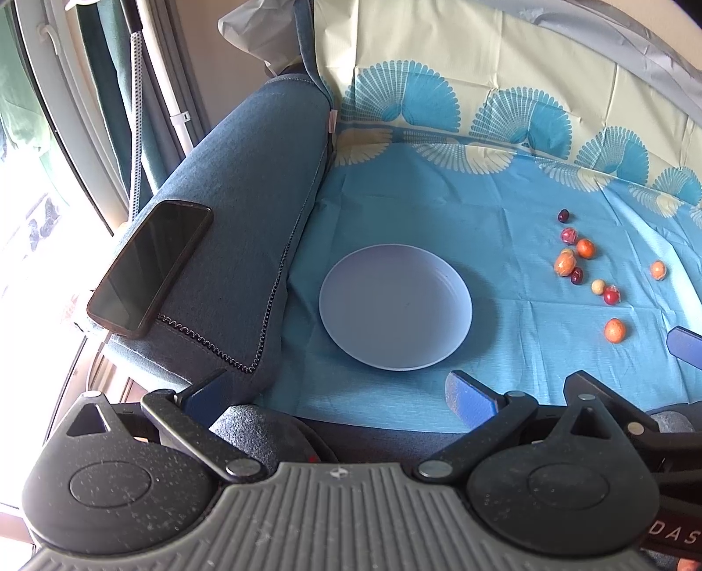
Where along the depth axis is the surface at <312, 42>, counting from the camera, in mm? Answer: Estimated at 568 mm.
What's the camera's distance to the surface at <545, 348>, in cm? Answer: Estimated at 38.6 cm.
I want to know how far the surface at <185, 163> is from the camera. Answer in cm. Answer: Looks like 40.7 cm.
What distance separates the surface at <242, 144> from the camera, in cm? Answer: 43.1 cm, roughly.
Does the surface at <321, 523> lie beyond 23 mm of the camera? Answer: Yes
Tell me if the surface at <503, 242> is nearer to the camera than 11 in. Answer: No
